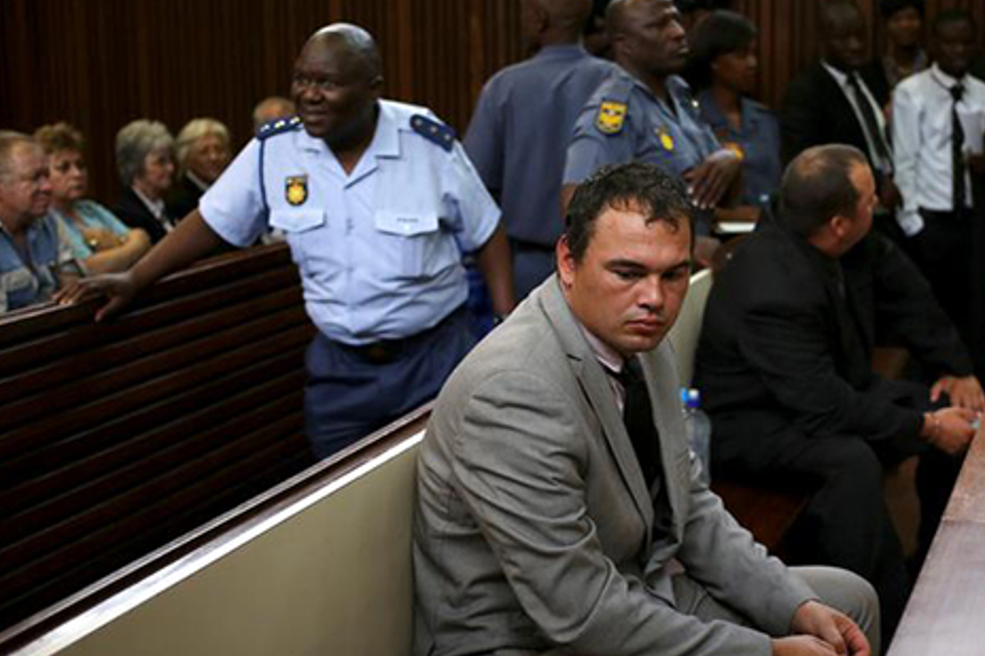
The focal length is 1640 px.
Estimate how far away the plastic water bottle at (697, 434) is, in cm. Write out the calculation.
Opposite edges: (692, 387), (708, 482)
Physical span ≈ 23.9 cm
Span in the image = √((708 − 692)² + (482 − 387)²) = 96 px
Depth = focal length × physical span / span in the image = 1640 × 23.9 / 96 = 408.3 cm
